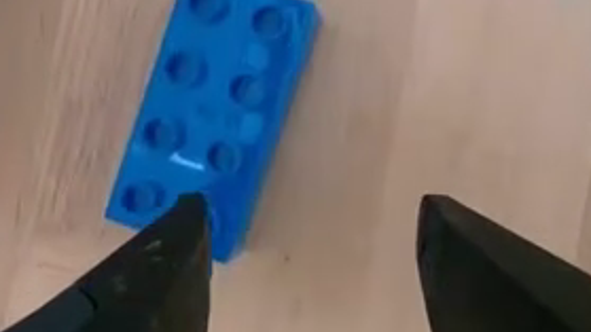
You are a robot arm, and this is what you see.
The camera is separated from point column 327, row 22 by 17.1 centimetres.
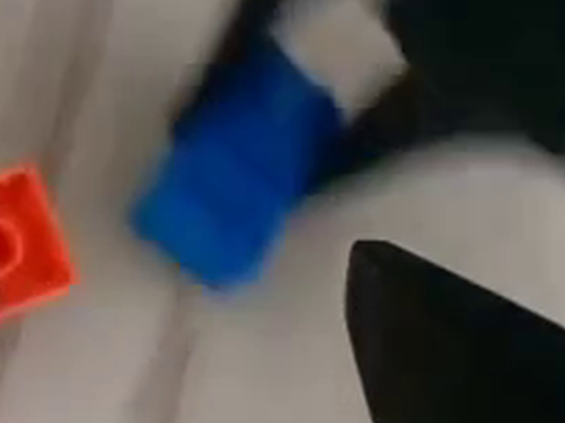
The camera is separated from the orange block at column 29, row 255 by 20.5 centimetres.
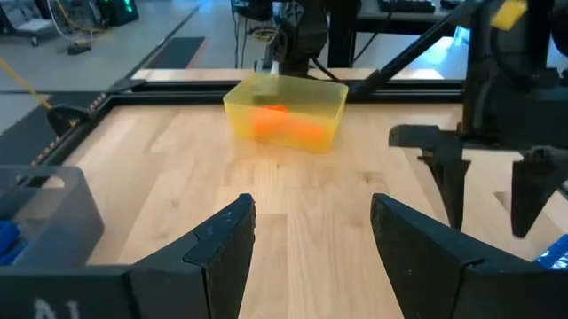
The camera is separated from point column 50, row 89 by 247.4 centimetres.
